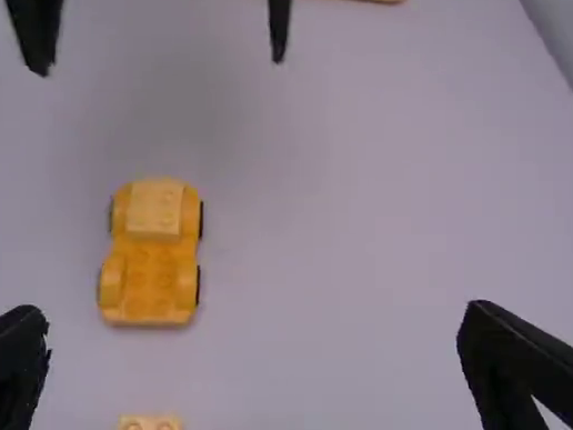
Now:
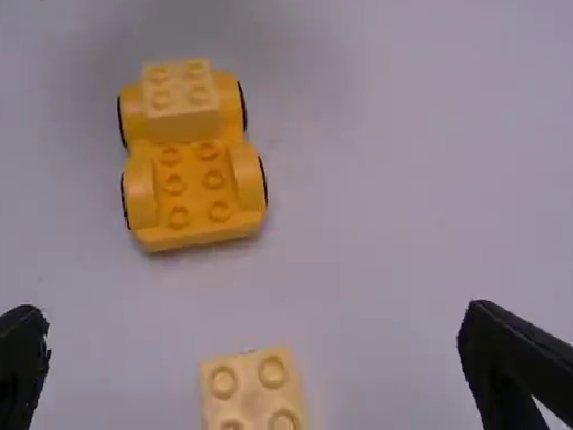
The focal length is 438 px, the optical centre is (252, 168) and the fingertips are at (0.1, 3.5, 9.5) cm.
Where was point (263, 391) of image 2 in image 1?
out of view
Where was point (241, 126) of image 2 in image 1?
[196, 239]
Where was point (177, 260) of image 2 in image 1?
[128, 334]
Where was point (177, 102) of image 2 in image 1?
[149, 222]
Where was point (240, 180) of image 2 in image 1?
[181, 286]
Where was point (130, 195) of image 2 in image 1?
[103, 280]
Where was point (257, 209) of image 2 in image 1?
[188, 310]
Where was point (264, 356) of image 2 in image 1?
[162, 422]
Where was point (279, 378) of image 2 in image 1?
out of view
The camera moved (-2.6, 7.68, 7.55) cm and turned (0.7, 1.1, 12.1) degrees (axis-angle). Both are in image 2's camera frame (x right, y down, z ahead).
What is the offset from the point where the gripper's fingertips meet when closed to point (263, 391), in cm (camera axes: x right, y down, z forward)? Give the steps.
In image 1: out of view, so can't triangulate
Estimated depth ≈ 13.7 cm
Right of the camera = (x - centre x) * depth / focal length = (263 - 252) * 13.7 / 438 = 0.3 cm
Down from the camera = (y - centre y) * depth / focal length = (391 - 168) * 13.7 / 438 = 7.0 cm
From the fingertips = (right, down, depth) - fingertips = (0.3, 7.0, 13.7) - (0.1, 3.5, 9.5) = (0.2, 3.5, 4.2) cm
Would closing now pinch that exact spot? no
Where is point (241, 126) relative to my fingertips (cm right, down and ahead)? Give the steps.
In image 1: (196, 239)
Lens distortion: small
Without the rotation = (196, 239) rotated by (-0.7, -1.1, -12.1) degrees = (204, 256)
Disparity in y = 256 - 126 = 130 px
Pixels from centre = 256 - 168 = 88 px
Depth = (focal length * move down - pixels from centre * move ahead) / disparity = (438 * 7.68 - 88 * 7.55) / 130 = (3363.84 - 664.4) / 130 = 2699.44 / 130 = 20.8 cm
Right of the camera = (x - centre x) * depth / focal length = (241 - 252) * 20.8 / 438 = -0.5 cm
Down from the camera = (y - centre y) * depth / focal length = (126 - 168) * 20.8 / 438 = -2.0 cm
From the fingertips = (right, down, depth) - fingertips = (-0.5, -2.0, 20.8) - (0.1, 3.5, 9.5) = (-0.6, -5.5, 11.3) cm
Would closing now pinch that exact spot? no
